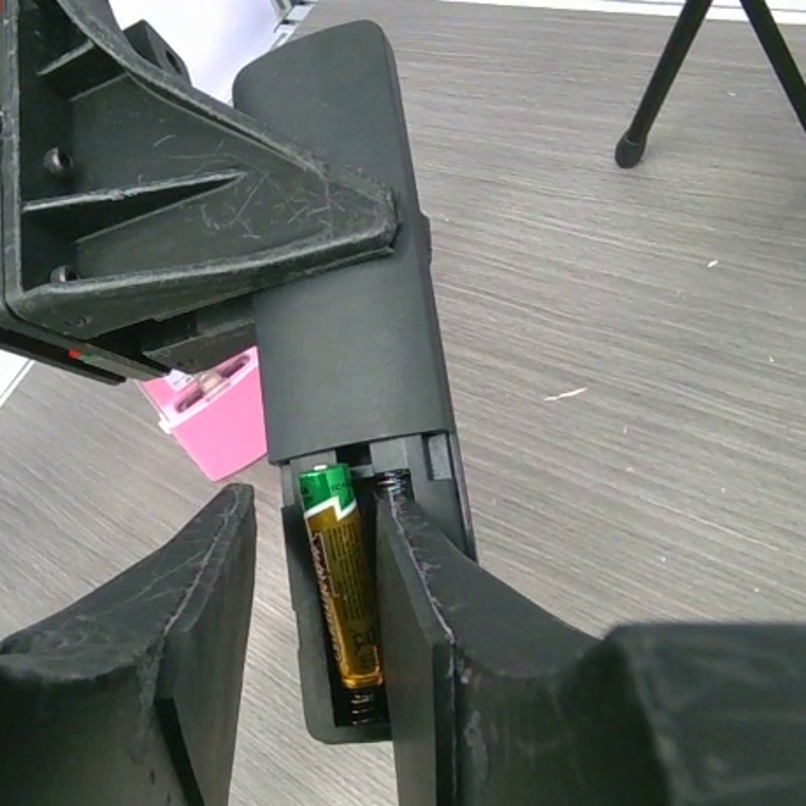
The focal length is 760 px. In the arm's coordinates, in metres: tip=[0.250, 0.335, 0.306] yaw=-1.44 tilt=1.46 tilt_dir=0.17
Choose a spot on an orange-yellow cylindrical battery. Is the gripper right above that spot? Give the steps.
Orange-yellow cylindrical battery: at (327, 499)
Where the gripper would land: (313, 509)
Gap right in the picture ≈ 0.003 m
Gap up in the picture ≈ 0.001 m
Picture right, in the arm's axes = (cos(yaw), sin(yaw)) = (cos(-1.44), sin(-1.44)) = (0.130, -0.991)
Picture up, in the arm's axes = (-sin(yaw), cos(yaw)) = (0.991, 0.130)
Move = gap right × picture right + gap up × picture up = 0.003 × (0.130, -0.991) + 0.001 × (0.991, 0.130) = (0.001, -0.003) m
New position = tip + move = (0.250, 0.335) + (0.001, -0.003) = (0.251, 0.332) m
Length of the move = √(0.001² + (-0.003)²) = 0.003 m
Lined up (within 0.02 m)? 0.003 < 0.02, so yes
